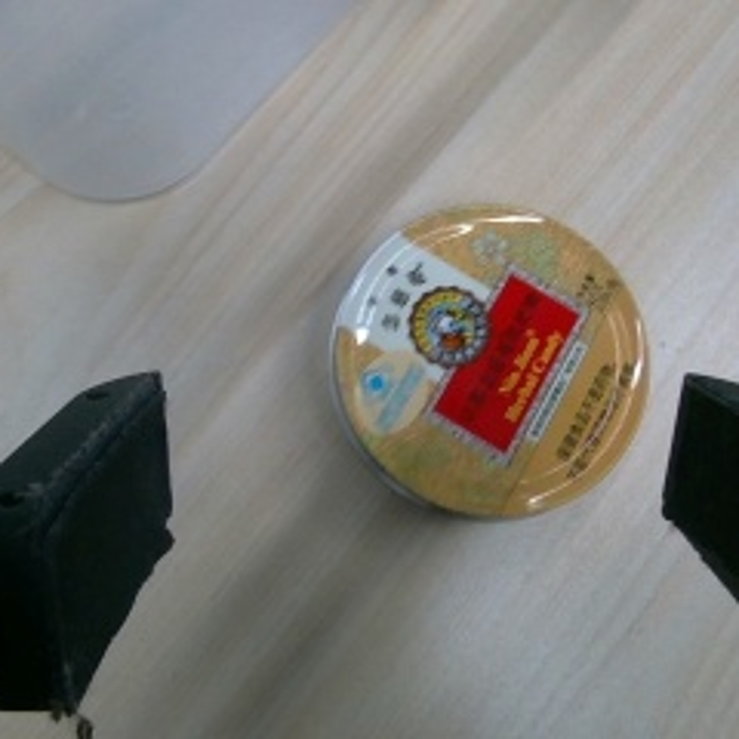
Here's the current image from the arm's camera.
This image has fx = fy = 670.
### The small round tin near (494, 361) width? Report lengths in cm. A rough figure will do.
7 cm

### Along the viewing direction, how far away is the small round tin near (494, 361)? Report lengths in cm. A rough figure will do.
14 cm

